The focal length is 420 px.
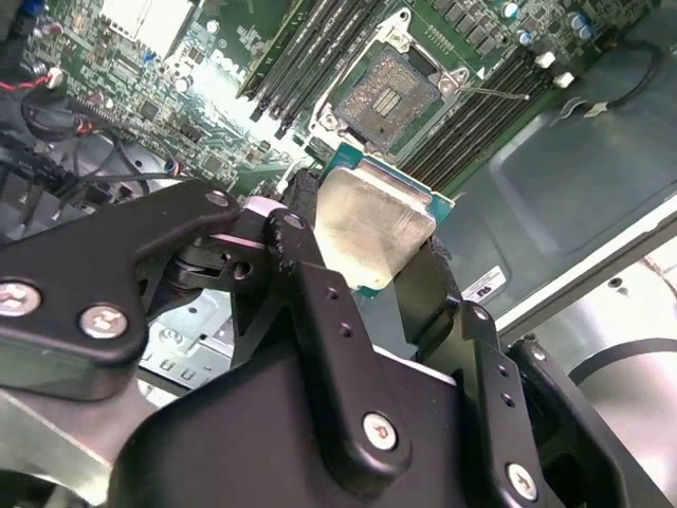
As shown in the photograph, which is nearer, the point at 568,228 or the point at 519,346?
the point at 519,346

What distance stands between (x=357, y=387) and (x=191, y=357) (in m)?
0.304

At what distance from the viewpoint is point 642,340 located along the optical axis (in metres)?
0.333

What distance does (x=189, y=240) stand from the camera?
0.091 m

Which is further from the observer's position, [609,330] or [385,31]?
[609,330]

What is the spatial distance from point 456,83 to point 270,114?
13.2cm

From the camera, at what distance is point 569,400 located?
0.097 metres

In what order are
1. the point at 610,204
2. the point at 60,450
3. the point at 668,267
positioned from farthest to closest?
the point at 668,267
the point at 610,204
the point at 60,450

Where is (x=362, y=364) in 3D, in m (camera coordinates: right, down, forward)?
(0.004, 0.019, 0.073)

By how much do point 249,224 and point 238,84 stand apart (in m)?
0.218

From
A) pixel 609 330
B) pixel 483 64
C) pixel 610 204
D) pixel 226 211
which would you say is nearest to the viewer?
pixel 226 211

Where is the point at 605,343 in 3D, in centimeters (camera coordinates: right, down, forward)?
(22.2, 7.5, 34.3)

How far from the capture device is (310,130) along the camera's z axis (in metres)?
0.310

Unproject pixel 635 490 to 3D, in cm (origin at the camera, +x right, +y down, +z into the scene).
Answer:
(5.8, 4.6, 8.0)

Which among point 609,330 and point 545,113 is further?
point 609,330

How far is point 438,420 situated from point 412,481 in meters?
0.017

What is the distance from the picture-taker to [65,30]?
275 mm

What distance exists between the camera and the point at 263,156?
32.3 cm

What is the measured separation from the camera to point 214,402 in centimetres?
6.1

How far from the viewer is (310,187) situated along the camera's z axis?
136 millimetres

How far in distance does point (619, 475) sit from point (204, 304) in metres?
0.270

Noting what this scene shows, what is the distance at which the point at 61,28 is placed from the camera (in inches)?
10.79

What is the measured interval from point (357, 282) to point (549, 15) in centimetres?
23.2
